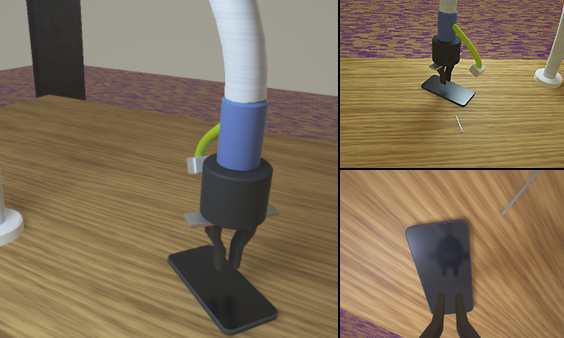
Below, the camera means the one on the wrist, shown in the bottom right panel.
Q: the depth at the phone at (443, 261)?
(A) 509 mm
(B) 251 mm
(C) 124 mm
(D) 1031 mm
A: C
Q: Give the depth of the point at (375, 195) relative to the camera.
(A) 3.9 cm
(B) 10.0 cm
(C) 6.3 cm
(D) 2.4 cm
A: B
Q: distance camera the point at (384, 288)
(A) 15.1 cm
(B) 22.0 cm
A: A
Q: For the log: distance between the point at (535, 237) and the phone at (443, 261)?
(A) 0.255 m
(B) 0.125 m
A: B
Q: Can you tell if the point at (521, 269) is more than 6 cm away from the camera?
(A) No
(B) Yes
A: B
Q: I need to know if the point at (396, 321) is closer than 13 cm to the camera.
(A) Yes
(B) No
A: B
